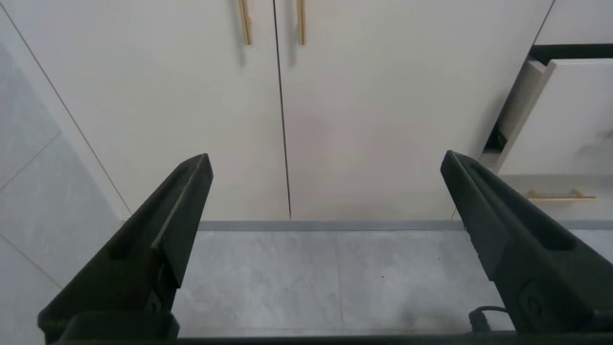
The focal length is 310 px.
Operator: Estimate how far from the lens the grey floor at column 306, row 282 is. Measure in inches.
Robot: Approximately 30.3 in.
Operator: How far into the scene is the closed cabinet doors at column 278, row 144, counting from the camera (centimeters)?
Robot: Approximately 61.8 cm.
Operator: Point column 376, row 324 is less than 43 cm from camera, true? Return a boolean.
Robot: False
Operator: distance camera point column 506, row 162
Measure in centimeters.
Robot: Approximately 56.3 cm.
